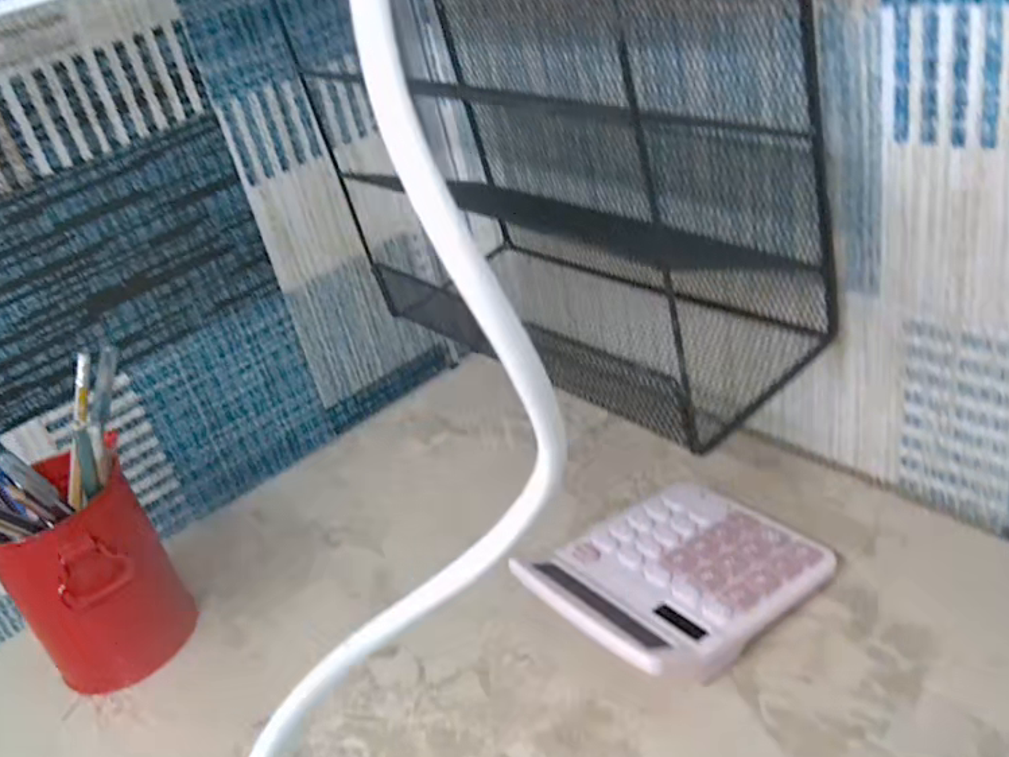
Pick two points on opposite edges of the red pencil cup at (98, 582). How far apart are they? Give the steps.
Physical size: about 10.9 cm
Edges: (60, 523), (155, 670)
Apparent size = sqrt((155 - 60)^2 + (670 - 523)^2) = 175 px
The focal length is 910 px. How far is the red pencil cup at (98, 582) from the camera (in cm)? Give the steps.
Distance = focal length * physical size / apparent size = 910 * 10.9 / 175 = 56.7 cm
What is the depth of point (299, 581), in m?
0.619
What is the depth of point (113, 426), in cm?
72.2
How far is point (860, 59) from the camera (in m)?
0.459
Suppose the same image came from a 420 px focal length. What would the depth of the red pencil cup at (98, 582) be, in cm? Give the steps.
Distance = focal length * physical size / apparent size = 420 * 10.9 / 175 = 26.2 cm
